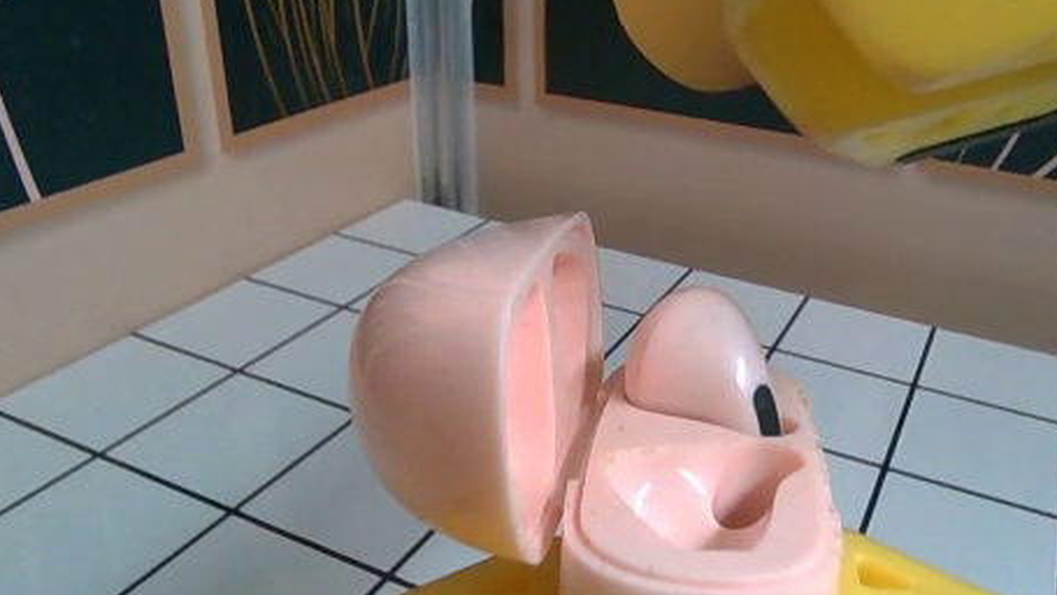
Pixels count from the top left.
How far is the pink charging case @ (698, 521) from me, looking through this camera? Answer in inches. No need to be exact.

approx. 3 inches

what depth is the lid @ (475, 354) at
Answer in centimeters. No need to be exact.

approx. 6 centimeters

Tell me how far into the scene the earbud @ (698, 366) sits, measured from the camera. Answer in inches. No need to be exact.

approx. 3 inches

